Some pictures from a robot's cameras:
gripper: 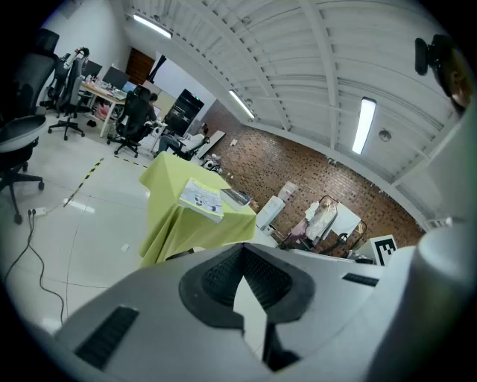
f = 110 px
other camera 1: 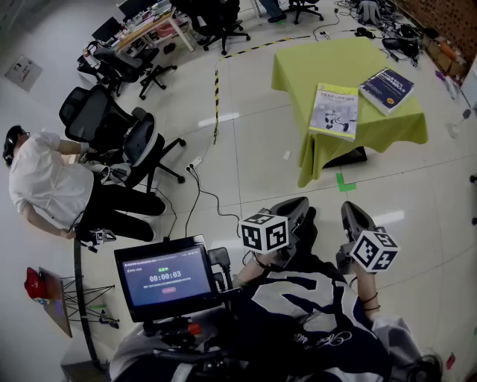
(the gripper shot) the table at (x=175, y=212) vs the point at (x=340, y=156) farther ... the point at (x=340, y=156)
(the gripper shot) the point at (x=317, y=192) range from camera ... 234 cm
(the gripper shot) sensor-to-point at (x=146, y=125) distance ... 152 cm
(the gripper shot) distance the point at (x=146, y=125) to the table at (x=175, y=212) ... 223 cm
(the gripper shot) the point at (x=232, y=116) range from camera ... 531 cm
